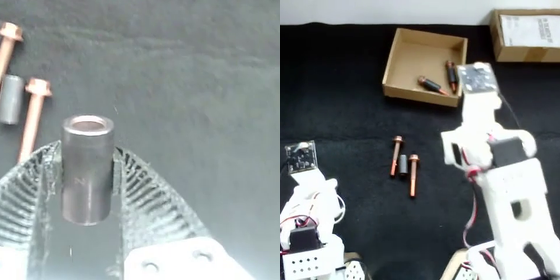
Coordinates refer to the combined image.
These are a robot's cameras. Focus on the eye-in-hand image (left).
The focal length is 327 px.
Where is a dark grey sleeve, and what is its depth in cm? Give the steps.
Pixel: (87, 172)
Endpoints: (62, 170), (112, 170)
Size in pixels = 112 − 62 = 50 px
True size ≈ 1.8 cm
Depth = focal length × true size ÷ size in pixels = 327 × 1.8 ÷ 50 = 11.8 cm
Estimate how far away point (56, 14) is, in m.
0.268
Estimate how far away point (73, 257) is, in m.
0.261
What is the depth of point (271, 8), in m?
0.249
